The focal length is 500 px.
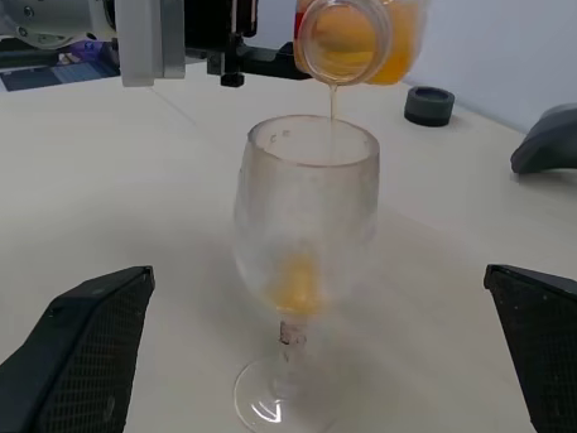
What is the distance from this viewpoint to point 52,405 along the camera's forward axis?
58 millimetres

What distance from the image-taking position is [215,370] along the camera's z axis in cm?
31.6

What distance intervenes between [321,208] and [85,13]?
156 millimetres

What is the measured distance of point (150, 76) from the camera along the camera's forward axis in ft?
0.820

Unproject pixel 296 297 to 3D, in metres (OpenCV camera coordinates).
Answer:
(0.003, 0.038, 0.233)

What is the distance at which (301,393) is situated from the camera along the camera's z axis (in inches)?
12.08

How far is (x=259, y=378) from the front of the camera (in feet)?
1.029

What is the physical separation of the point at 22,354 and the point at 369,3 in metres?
0.210

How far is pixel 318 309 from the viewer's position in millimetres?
243

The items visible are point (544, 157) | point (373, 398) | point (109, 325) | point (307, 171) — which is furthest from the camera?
point (544, 157)

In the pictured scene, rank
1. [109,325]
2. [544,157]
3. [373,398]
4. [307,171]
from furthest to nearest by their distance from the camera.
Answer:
[544,157], [373,398], [307,171], [109,325]

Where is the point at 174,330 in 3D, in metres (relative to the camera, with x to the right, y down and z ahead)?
(-0.079, 0.079, 0.341)

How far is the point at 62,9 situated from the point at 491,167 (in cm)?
47.9

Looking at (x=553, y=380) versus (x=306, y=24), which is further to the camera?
(x=306, y=24)

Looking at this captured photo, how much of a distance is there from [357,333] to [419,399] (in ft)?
0.204

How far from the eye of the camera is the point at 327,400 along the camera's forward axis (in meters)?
0.303

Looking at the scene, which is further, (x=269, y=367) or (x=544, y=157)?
(x=544, y=157)

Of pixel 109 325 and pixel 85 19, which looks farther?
pixel 85 19

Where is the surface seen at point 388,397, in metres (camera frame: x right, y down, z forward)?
(0.062, 0.113, 0.309)

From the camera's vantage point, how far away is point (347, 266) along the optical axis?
23.5cm

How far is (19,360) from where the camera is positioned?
63mm

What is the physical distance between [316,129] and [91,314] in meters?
0.171

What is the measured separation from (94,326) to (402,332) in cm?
31.3
